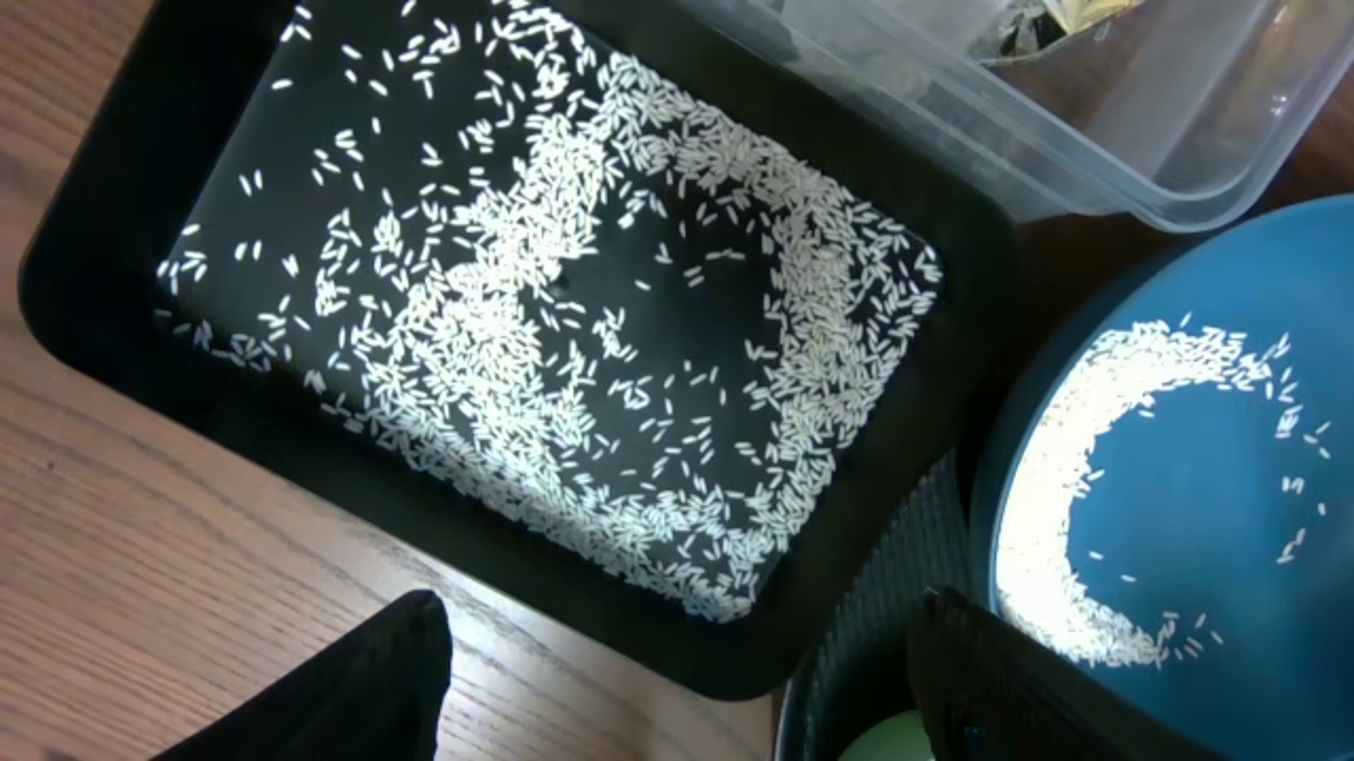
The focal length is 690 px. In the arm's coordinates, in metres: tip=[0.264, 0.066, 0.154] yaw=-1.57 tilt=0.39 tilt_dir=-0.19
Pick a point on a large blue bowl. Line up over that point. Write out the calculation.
Large blue bowl: at (1187, 516)
Where the gripper would land: (647, 439)
Gap right in the picture ≈ 0.211 m
Gap up in the picture ≈ -0.030 m
Picture right, in the arm's axes = (cos(yaw), sin(yaw)) = (cos(-1.57), sin(-1.57)) = (0.001, -1.000)
Picture up, in the arm's axes = (-sin(yaw), cos(yaw)) = (1.000, 0.001)
Move = gap right * picture right + gap up * picture up = 0.211 * (0.001, -1.000) + (-0.030) * (1.000, 0.001) = (-0.030, -0.211) m
New position = tip + move = (0.264, 0.066) + (-0.030, -0.211) = (0.234, -0.145) m
Distance to move = sqrt((-0.030)^2 + (-0.211)^2) = 0.213 m
Lined up before the move (within 0.02 m)? 0.213 >= 0.02, so no
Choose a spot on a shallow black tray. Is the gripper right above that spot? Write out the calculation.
Shallow black tray: at (191, 75)
Where the gripper would land: (647, 439)
Gap right in the picture ≈ -0.148 m
Gap up in the picture ≈ 0.121 m
Picture right, in the arm's axes = (cos(yaw), sin(yaw)) = (cos(-1.57), sin(-1.57)) = (0.001, -1.000)
Picture up, in the arm's axes = (-sin(yaw), cos(yaw)) = (1.000, 0.001)
Move = gap right * picture right + gap up * picture up = -0.148 * (0.001, -1.000) + 0.121 * (1.000, 0.001) = (0.121, 0.148) m
New position = tip + move = (0.264, 0.066) + (0.121, 0.148) = (0.385, 0.214) m
Distance to move = sqrt(0.121^2 + 0.148^2) = 0.191 m
Lined up (within 0.02 m)? 0.191 >= 0.02, so no
